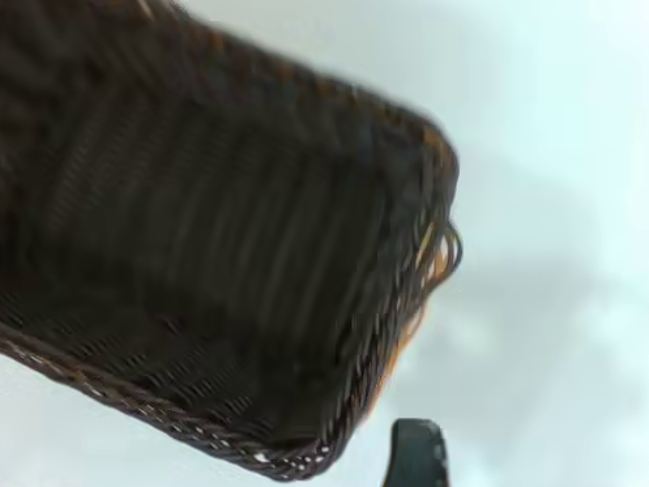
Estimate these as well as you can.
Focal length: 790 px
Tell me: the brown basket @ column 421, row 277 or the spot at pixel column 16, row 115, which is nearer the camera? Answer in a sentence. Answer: In this photo, of the brown basket @ column 421, row 277 and the spot at pixel column 16, row 115, the one closer to the camera is the brown basket @ column 421, row 277.
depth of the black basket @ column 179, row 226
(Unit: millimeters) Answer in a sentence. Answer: The camera is separated from the black basket @ column 179, row 226 by 531 millimeters.
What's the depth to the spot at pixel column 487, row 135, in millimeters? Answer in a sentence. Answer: From where the picture was taken, the spot at pixel column 487, row 135 is about 527 millimeters away.
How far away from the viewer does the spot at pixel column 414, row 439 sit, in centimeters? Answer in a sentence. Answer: Measured from the camera, the spot at pixel column 414, row 439 is 11.3 centimeters away.
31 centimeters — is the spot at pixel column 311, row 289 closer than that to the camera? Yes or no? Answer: no
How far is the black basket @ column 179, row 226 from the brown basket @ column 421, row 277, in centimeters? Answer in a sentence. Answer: The real-world distance between the black basket @ column 179, row 226 and the brown basket @ column 421, row 277 is approximately 19.2 centimeters.
